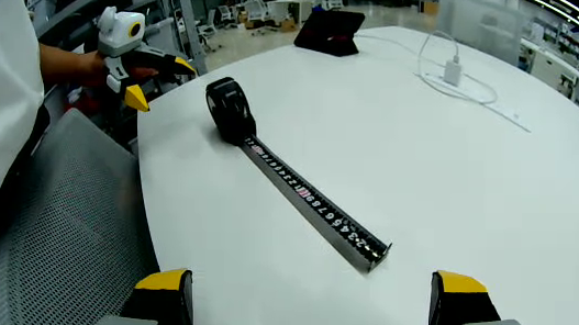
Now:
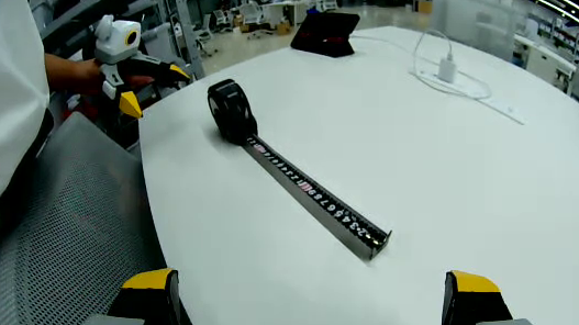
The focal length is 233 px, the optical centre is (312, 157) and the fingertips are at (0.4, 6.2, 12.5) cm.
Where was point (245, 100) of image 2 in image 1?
[244, 99]
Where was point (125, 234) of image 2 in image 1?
[120, 234]
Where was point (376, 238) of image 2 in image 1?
[375, 250]
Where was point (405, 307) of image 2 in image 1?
[402, 321]
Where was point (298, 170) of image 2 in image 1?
[296, 174]
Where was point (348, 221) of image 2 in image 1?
[347, 231]
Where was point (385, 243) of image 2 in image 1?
[384, 255]
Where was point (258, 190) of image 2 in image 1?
[255, 193]
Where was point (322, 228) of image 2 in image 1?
[320, 237]
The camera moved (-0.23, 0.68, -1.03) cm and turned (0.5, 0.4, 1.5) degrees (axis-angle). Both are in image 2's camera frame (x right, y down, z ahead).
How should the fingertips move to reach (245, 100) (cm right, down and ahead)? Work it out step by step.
Match in image 1: (244, 99)
Lens distortion: small
Without the rotation = (244, 99) rotated by (-0.5, -0.4, -1.5) degrees = (241, 103)
Disparity in x = 241 - 245 = -4 px, too small to triangulate
Estimated depth: about 31.0 cm
Right of the camera: about -9.4 cm
Down from the camera: about -8.1 cm
Offset = (right, down, depth) - fingertips = (-9.4, -8.1, 31.0) - (0.4, 6.2, 12.5) = (-9.8, -14.3, 18.5) cm
If I closed now, would that point be between the fingertips? no
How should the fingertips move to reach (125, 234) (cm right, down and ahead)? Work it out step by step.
Match in image 1: (120, 234)
Lens distortion: too large to triangulate
Estimated depth: about 20.4 cm
Right of the camera: about -22.7 cm
Down from the camera: about 9.3 cm
Offset = (right, down, depth) - fingertips = (-22.7, 9.3, 20.4) - (0.4, 6.2, 12.5) = (-23.1, 3.1, 7.9) cm
If I closed now, would that point be between the fingertips? no
